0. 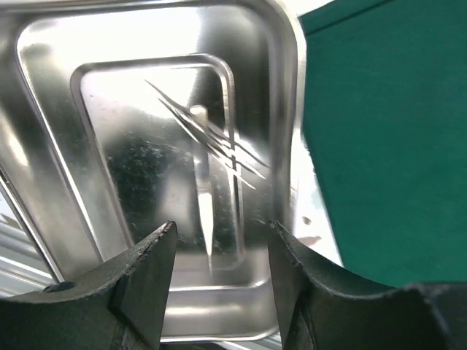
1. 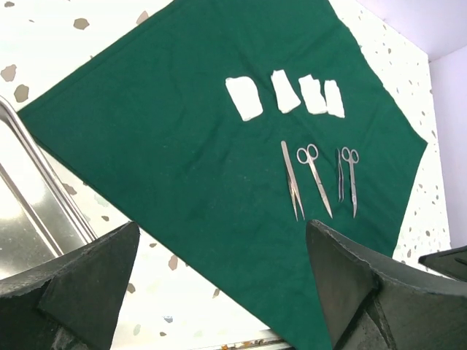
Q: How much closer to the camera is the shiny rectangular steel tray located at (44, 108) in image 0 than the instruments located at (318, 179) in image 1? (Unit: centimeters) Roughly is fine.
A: 33
